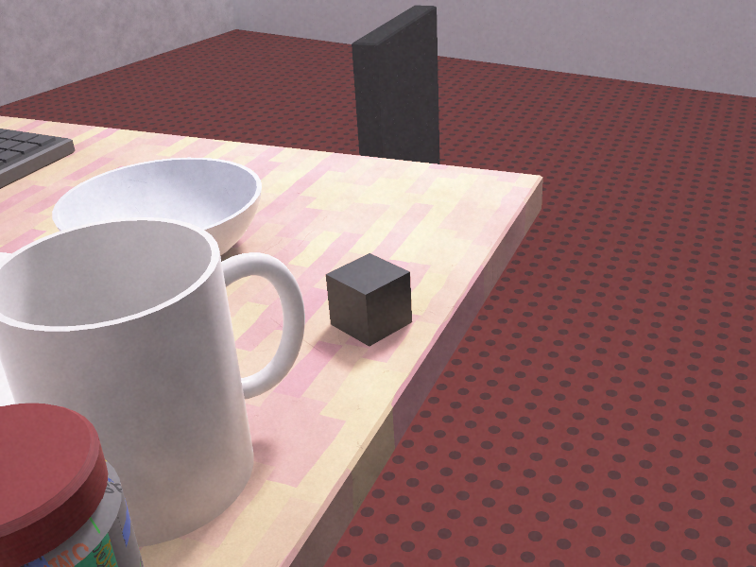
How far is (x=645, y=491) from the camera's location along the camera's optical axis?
4.883 feet

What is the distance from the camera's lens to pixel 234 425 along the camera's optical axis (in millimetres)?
349

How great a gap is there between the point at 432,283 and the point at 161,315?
236mm

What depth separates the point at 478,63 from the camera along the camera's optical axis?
3848 millimetres

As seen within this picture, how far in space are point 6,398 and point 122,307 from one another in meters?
0.087

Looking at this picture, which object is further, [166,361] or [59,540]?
[166,361]

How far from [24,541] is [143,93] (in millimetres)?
3769

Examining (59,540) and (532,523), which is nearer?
(59,540)

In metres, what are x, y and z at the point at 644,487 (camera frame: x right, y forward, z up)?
(0.472, 1.498, -0.360)

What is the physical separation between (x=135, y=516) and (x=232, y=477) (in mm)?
42

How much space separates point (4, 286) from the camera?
33.2 centimetres

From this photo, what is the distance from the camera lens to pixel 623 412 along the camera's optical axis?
5.505 ft

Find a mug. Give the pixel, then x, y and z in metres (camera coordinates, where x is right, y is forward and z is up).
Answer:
[146,360], at (-0.082, 0.301, -0.027)

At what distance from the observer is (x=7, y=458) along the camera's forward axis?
0.749 ft

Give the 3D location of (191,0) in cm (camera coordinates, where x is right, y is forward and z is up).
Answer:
(-96.8, 439.6, 146.8)

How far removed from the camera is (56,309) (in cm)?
36.3

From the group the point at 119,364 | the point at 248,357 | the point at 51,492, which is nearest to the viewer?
the point at 51,492

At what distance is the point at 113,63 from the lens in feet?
13.485
